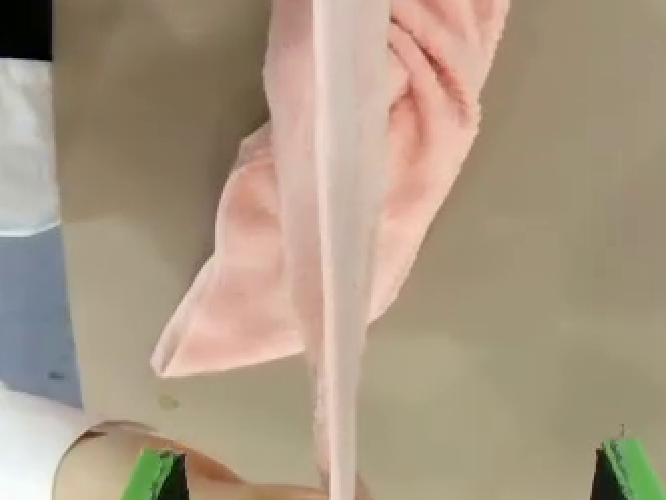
For this image, determine the depth of the point at (293, 326). Answer in centimetres. A rough figure will do. Don't use digits.
Answer:
Sixty-five centimetres.
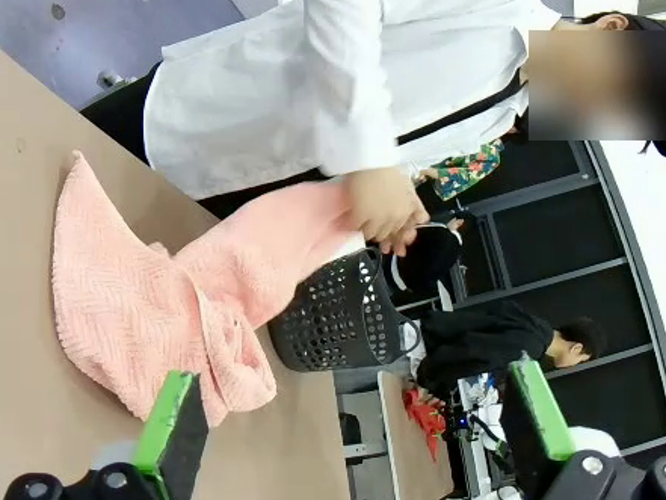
For this image, determine the depth of the point at (369, 485). Answer in centimetres. A rough figure will do. Don't use digits.
Answer:
Two hundred fifty-one centimetres.
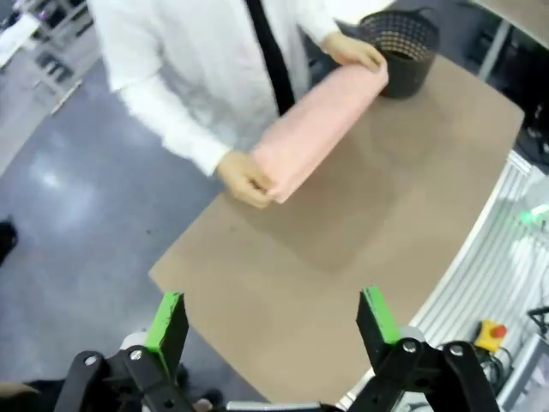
For this image, determine the depth of the point at (208, 324). Answer in centimetres. A rough figure will do. Don't use digits.
Answer:
Seventy-four centimetres.
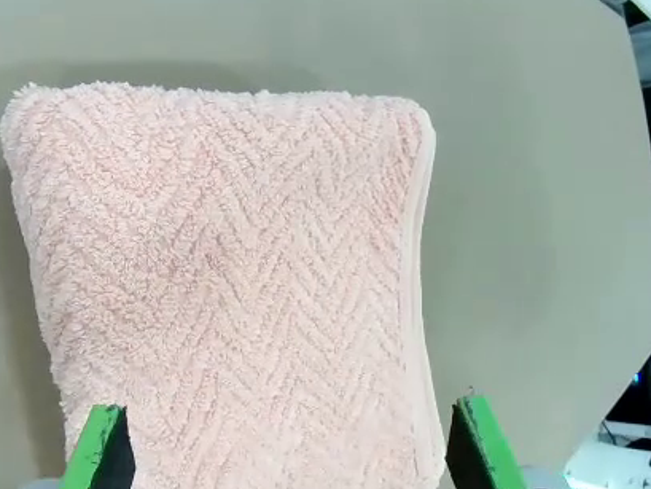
For this image, determine the depth of the point at (588, 91). Answer in centimetres. A rough figure will do. Don't use digits.
Answer:
Sixty-nine centimetres.
